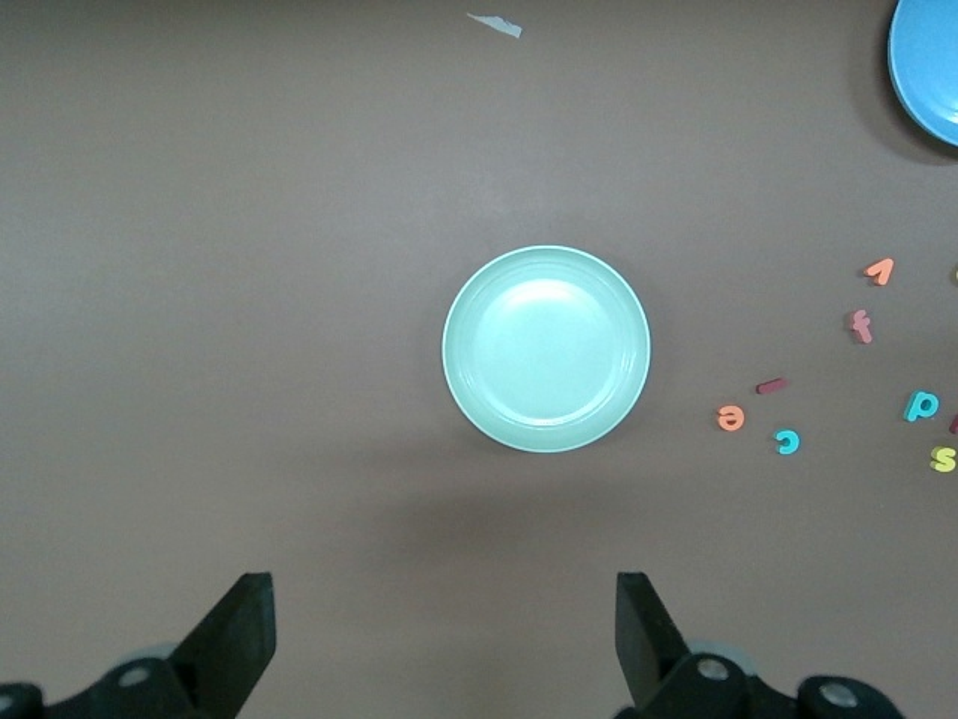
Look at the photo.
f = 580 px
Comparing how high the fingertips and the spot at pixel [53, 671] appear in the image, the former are higher.
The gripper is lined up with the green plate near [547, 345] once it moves 7.2 centimeters to the right and 4.7 centimeters up.
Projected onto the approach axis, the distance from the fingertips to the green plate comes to 41.0 centimeters.
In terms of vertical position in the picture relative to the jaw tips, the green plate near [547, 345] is further up.
